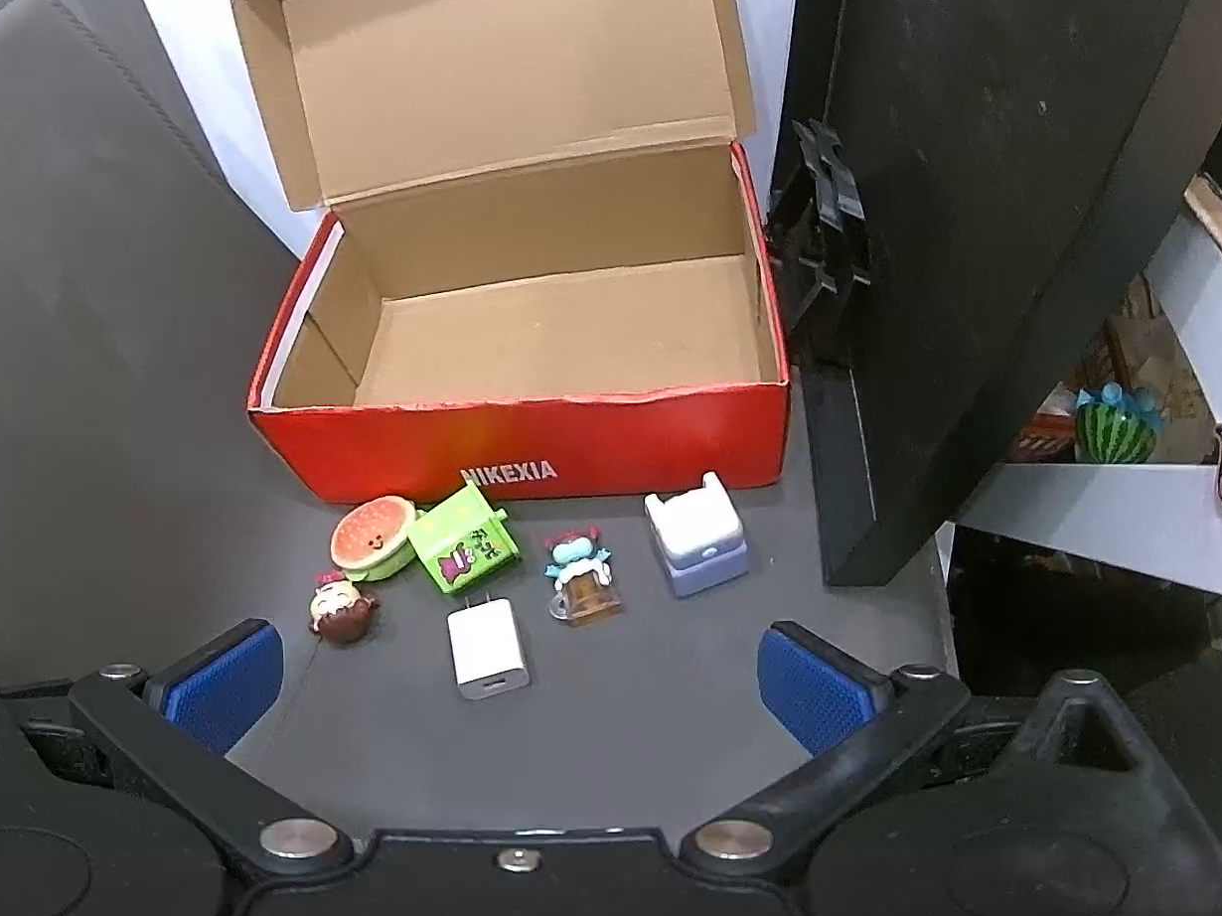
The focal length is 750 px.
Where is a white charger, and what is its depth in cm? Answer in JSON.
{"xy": [488, 659], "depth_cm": 39.5}
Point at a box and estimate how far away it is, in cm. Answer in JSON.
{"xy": [499, 63], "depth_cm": 47.2}
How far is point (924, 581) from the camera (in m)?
0.378
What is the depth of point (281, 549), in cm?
49.0
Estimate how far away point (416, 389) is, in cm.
56.3
